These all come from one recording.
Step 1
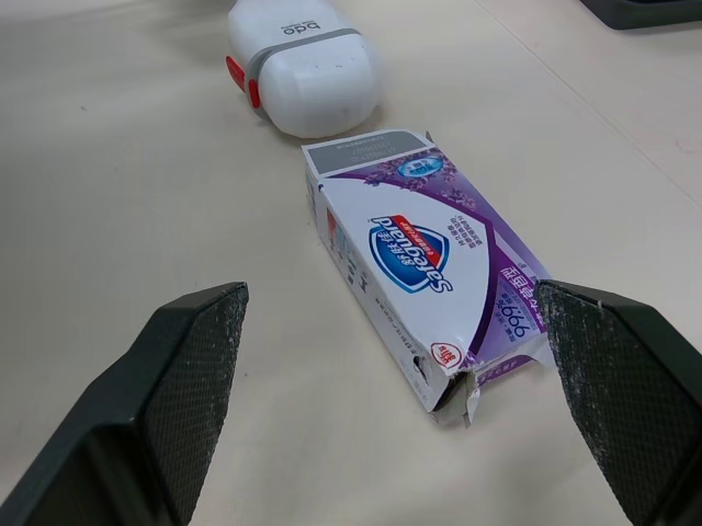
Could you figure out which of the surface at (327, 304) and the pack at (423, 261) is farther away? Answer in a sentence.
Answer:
Ranking the surface at (327, 304) and the pack at (423, 261) by depth, the farther comes out as the surface at (327, 304).
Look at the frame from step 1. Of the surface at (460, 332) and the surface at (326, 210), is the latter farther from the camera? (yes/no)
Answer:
Yes.
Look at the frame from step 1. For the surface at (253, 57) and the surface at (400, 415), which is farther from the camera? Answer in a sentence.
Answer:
Between the surface at (400, 415) and the surface at (253, 57), the one that lies farther from the camera is the surface at (253, 57).
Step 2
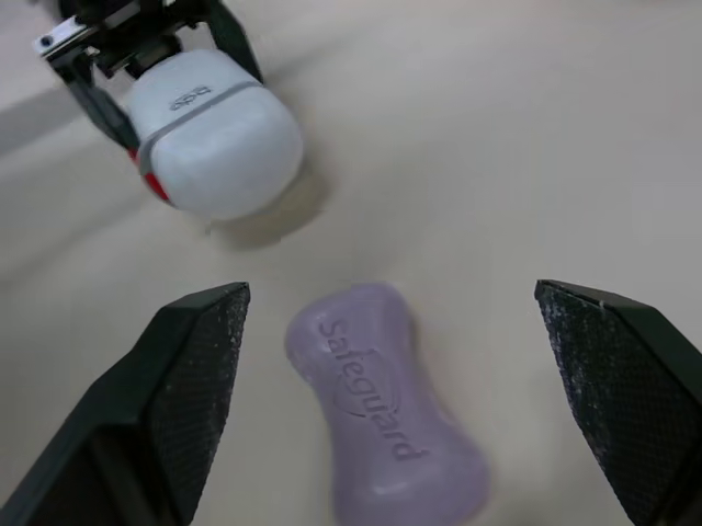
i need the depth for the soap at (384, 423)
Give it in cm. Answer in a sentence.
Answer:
The soap at (384, 423) is at a depth of 13.7 cm.
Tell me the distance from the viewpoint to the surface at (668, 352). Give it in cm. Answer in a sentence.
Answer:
Measured from the camera, the surface at (668, 352) is 6.4 cm away.
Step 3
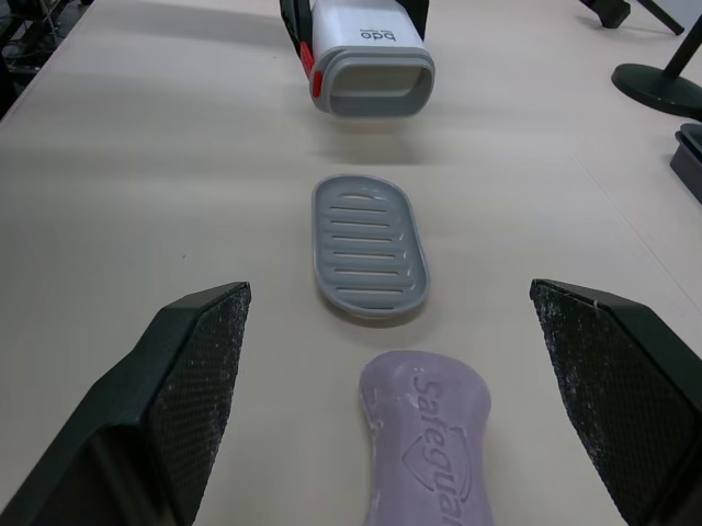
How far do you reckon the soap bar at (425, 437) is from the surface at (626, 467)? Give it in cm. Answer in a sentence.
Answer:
The distance from the soap bar at (425, 437) to the surface at (626, 467) is 8.3 cm.
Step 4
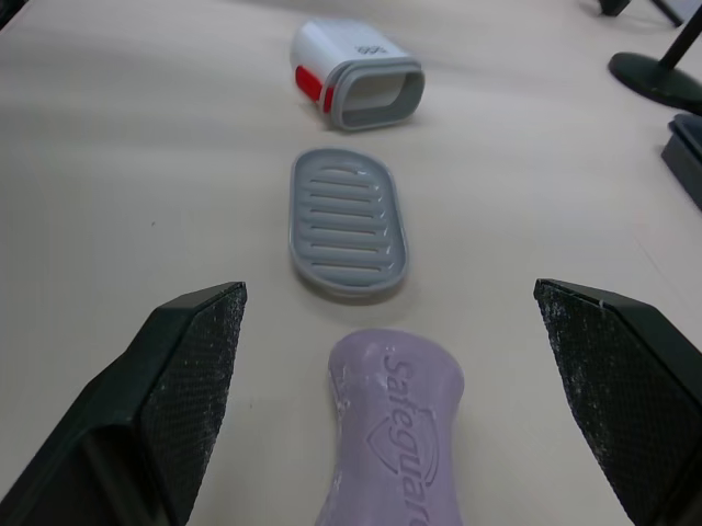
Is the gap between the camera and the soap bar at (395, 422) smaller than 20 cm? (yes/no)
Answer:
Yes.
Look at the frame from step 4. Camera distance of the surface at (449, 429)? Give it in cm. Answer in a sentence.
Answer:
The z-distance from the camera to the surface at (449, 429) is 14.5 cm.
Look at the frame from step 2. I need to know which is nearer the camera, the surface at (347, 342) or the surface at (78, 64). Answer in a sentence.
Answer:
Of the two, the surface at (347, 342) and the surface at (78, 64), the one nearest the camera is the surface at (347, 342).
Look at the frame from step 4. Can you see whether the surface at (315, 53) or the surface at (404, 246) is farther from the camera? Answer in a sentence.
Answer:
Between the surface at (315, 53) and the surface at (404, 246), the greater distance from the camera belongs to the surface at (315, 53).
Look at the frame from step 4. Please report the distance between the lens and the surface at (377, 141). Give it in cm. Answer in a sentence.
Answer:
The surface at (377, 141) is at a depth of 30.4 cm.
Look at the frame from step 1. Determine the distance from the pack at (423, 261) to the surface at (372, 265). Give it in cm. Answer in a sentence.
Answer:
Between the pack at (423, 261) and the surface at (372, 265), the distance is 2.0 cm.
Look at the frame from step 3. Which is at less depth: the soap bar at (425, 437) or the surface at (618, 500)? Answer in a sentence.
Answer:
Between the soap bar at (425, 437) and the surface at (618, 500), the one that comes first in depth is the surface at (618, 500).
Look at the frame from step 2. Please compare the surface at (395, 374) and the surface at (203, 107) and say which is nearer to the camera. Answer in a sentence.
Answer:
Of the surface at (395, 374) and the surface at (203, 107), the shallower in depth is the surface at (395, 374).
